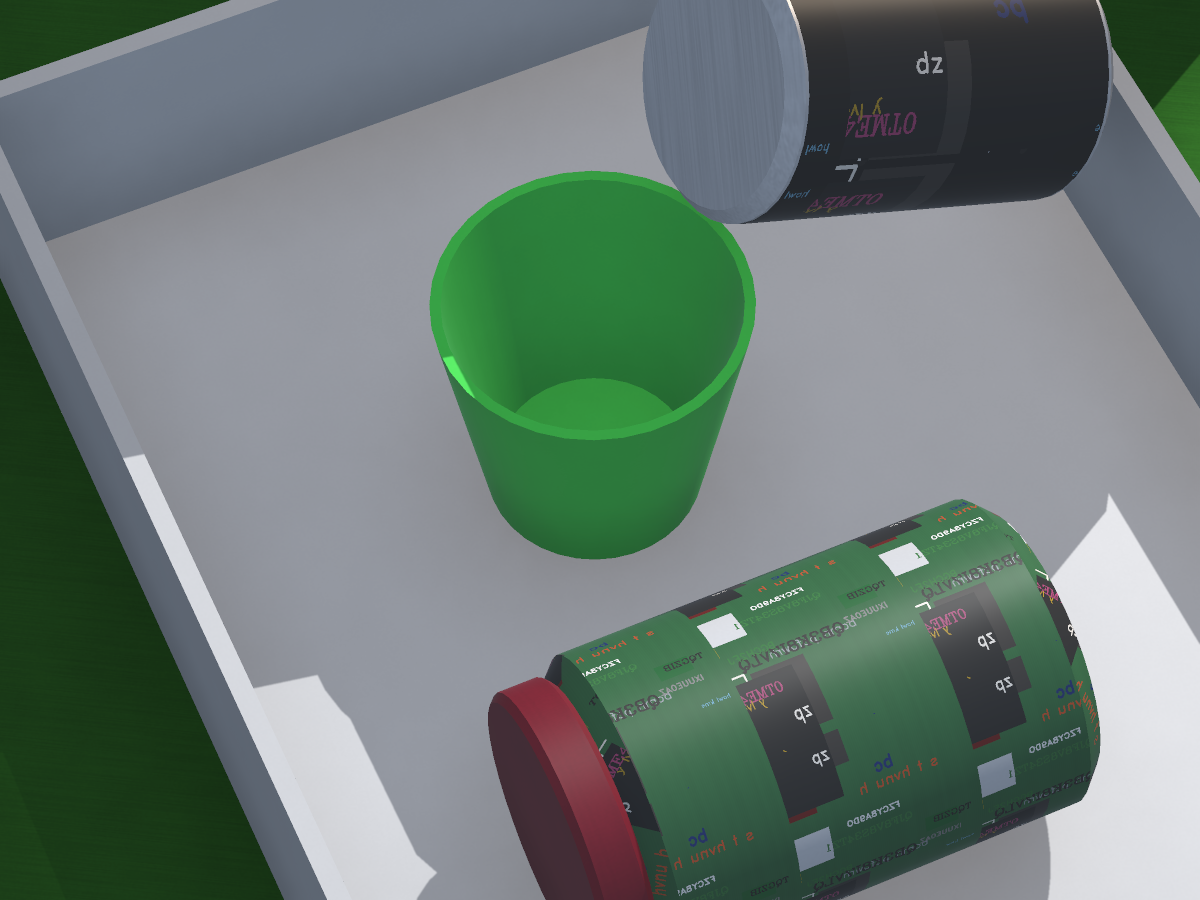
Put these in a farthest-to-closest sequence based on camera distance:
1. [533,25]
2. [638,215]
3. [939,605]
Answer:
[533,25], [638,215], [939,605]

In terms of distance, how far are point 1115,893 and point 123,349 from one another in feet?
1.064

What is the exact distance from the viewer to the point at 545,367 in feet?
4.101

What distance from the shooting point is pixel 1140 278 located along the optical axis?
4.147 ft

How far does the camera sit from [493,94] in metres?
1.318

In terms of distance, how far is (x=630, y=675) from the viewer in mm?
1115

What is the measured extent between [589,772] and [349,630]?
0.453ft

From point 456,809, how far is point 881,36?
235 millimetres

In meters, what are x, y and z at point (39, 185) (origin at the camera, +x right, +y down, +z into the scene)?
(-0.160, -0.076, 1.267)

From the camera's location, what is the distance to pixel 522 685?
113.2 centimetres

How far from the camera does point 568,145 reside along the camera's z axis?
1308 mm

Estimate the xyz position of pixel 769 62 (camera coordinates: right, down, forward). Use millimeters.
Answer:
(44, -101, 1150)

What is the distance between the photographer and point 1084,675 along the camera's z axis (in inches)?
44.44

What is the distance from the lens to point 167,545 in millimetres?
1150

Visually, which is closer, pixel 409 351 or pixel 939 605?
pixel 939 605

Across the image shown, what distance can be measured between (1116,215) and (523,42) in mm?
185

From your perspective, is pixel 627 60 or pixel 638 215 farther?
pixel 627 60
